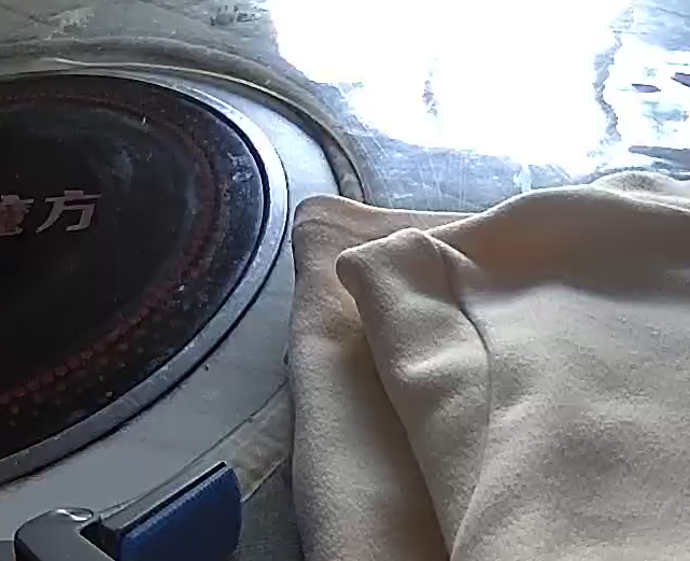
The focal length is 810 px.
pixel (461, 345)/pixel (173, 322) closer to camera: Pixel (461, 345).
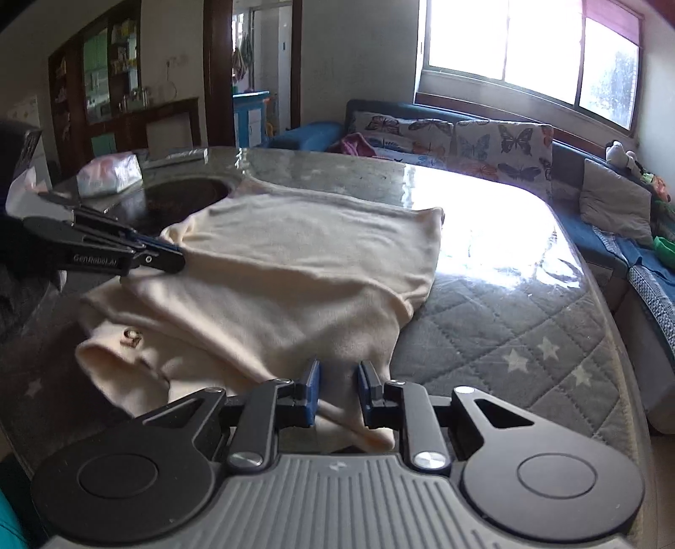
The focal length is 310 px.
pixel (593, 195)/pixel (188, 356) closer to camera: Pixel (188, 356).
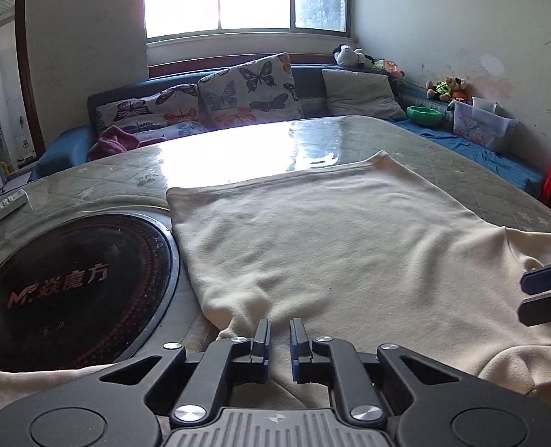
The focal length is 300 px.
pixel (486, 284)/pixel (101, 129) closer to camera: Pixel (486, 284).
